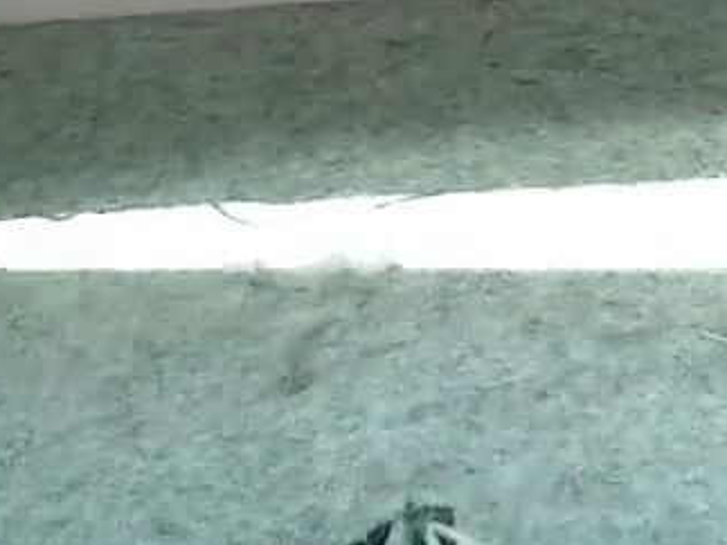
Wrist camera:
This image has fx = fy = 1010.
Operator: Could you figure out which of pixel (431, 221) and pixel (462, 84) is farther away?
A) pixel (462, 84)
B) pixel (431, 221)
Robot: A
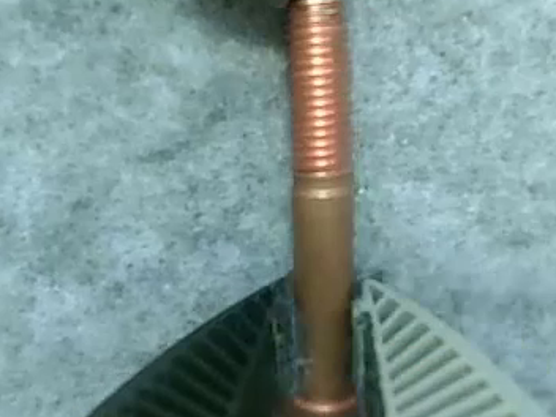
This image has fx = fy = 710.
Operator: Could you figure out which of pixel (449, 390) and pixel (65, 288) is farther away?
A) pixel (65, 288)
B) pixel (449, 390)
Robot: A
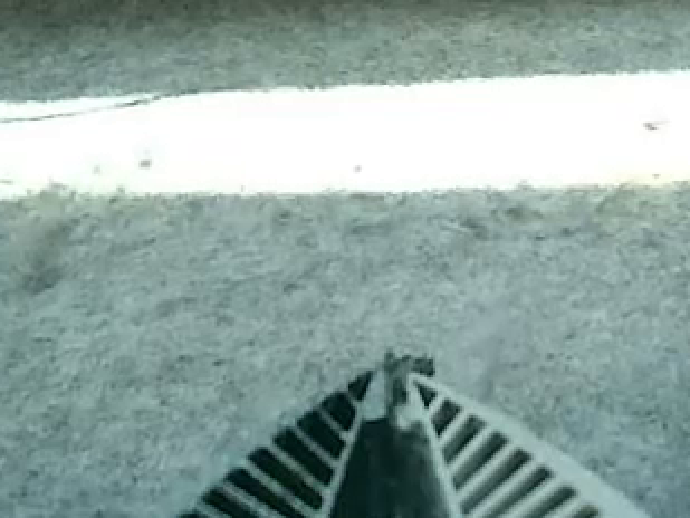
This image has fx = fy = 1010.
Operator: Could you figure out which of pixel (688, 175) and pixel (579, 59) is farther away?
A) pixel (579, 59)
B) pixel (688, 175)
Robot: A
